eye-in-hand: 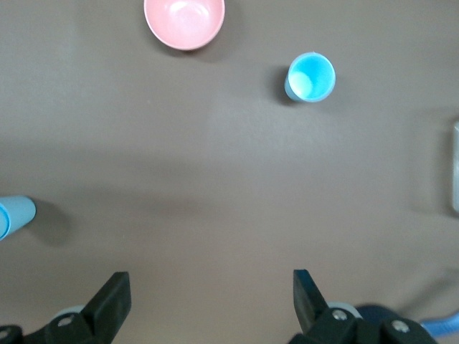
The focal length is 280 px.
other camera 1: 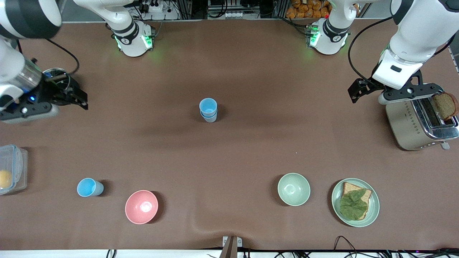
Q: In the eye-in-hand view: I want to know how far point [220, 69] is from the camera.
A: Somewhere near 53.3 cm.
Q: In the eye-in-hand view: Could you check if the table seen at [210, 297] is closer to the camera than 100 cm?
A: yes
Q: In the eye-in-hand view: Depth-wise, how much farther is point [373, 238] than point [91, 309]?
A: Point [373, 238] sits 46.2 cm further back.
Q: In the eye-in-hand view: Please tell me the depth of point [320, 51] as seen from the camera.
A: Close to 53.0 cm.
